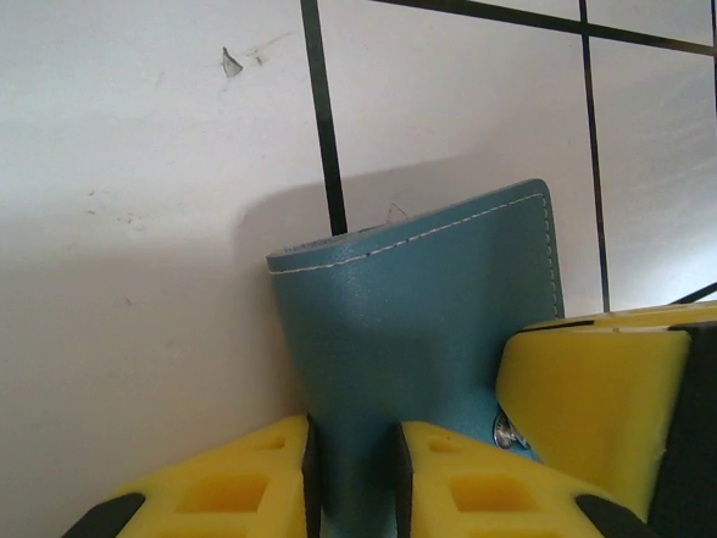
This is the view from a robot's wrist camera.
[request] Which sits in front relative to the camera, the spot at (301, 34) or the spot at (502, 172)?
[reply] the spot at (301, 34)
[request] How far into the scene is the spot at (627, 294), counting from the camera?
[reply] 16.9 centimetres
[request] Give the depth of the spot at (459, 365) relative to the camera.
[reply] 9.9 centimetres
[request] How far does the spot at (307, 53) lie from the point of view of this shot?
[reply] 9.6 centimetres
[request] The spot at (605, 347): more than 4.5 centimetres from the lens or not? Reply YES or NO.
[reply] YES
